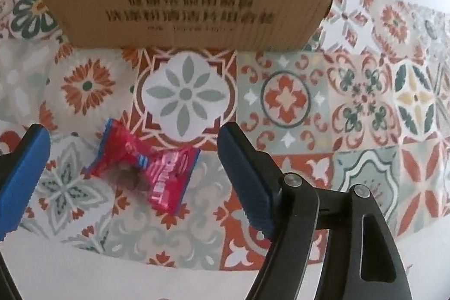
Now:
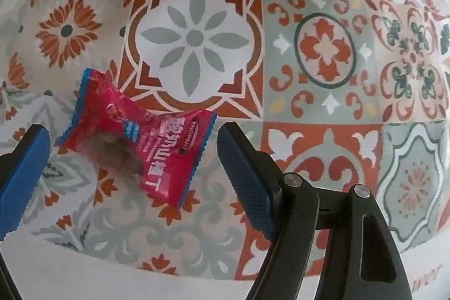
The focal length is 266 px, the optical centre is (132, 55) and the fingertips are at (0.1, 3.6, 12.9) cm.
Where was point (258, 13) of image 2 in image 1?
[233, 73]
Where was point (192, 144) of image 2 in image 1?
[184, 170]
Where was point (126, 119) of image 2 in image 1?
[138, 153]
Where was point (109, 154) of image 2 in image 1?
[124, 179]
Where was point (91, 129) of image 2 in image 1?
[111, 161]
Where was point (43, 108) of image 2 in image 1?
[70, 145]
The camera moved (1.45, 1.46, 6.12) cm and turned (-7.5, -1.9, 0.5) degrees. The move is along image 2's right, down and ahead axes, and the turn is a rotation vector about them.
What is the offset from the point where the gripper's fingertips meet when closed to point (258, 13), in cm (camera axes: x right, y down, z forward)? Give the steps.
Match in image 1: (233, 73)
Lens distortion: too large to triangulate
Depth ≈ 16.4 cm
Right of the camera ≈ 8.5 cm
Down from the camera ≈ -2.9 cm
Offset = (right, down, depth) - fingertips = (8.5, -2.9, 16.4) - (0.1, 3.6, 12.9) = (8.4, -6.5, 3.5) cm
Is that point where the fingertips would close? no
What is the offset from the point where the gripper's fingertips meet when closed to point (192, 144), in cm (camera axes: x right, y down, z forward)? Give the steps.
Match in image 1: (184, 170)
Lens distortion: too large to triangulate
Depth ≈ 12.7 cm
Right of the camera ≈ 3.0 cm
Down from the camera ≈ 4.5 cm
Offset = (right, down, depth) - fingertips = (3.0, 4.5, 12.7) - (0.1, 3.6, 12.9) = (2.9, 0.9, -0.2) cm
Is that point where the fingertips would close? maybe
